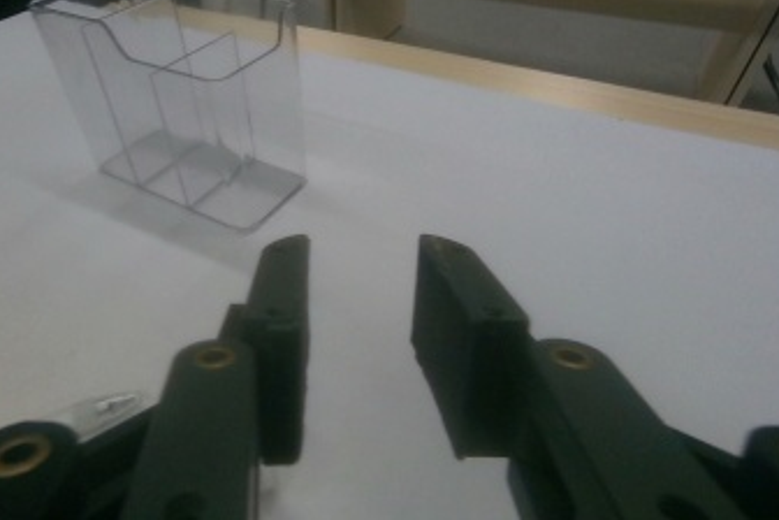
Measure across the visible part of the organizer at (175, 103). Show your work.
Real span ≈ 12.8 cm
Edges: (72, 110), (298, 96)
Span in the image = √((298 − 72)² + (110 − 96)²) = 226 px
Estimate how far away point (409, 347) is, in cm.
21.2
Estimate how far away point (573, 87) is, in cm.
41.5
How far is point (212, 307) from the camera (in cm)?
23.2
